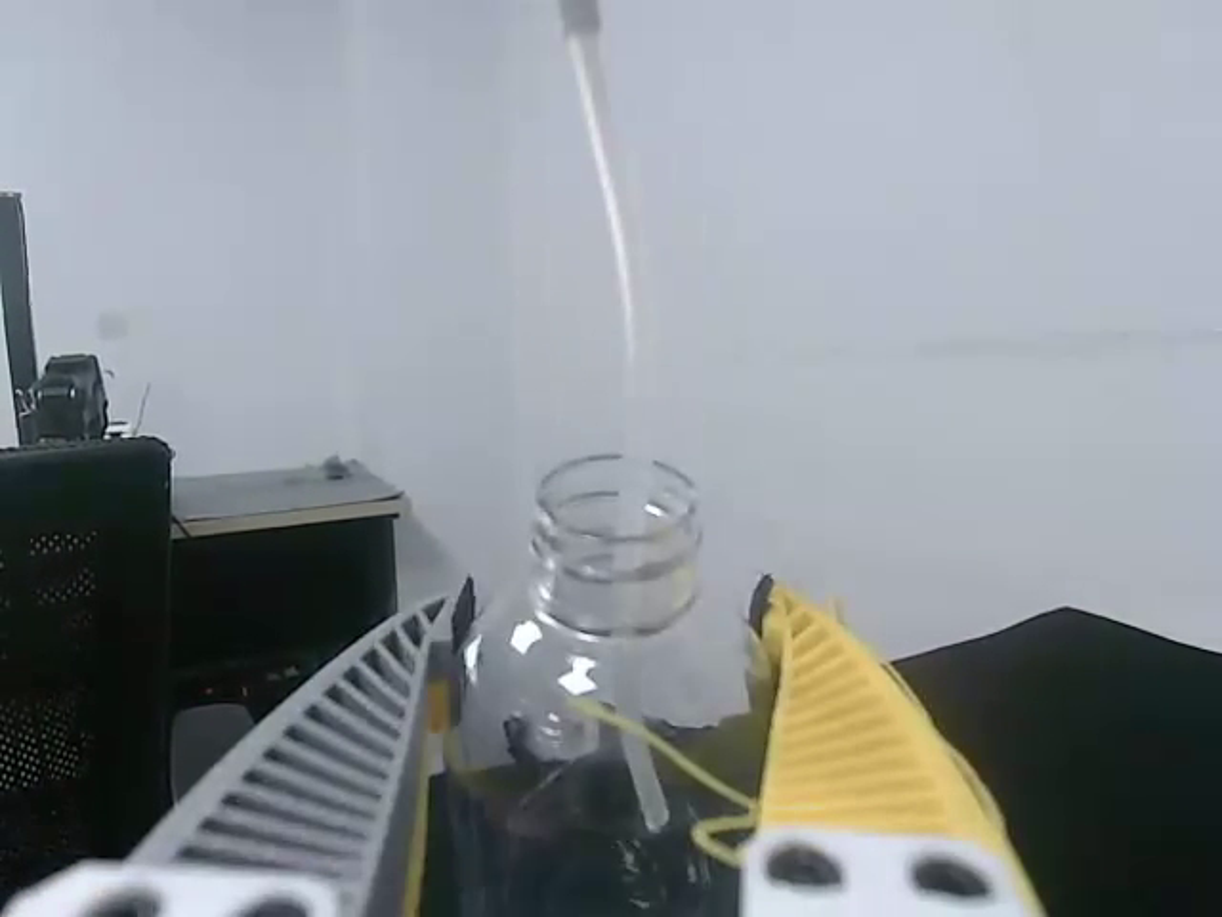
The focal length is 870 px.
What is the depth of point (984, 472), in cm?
67.4
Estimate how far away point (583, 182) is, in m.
1.069
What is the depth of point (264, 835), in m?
0.080
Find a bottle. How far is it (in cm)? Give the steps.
Location: (575, 820)
Edges: (453, 685), (772, 685)
Size in pixels = 772 - 453 = 319 px
Real size ≈ 4.2 cm
Distance = focal length * real size / size in pixels = 870 * 4.2 / 319 = 11.5 cm
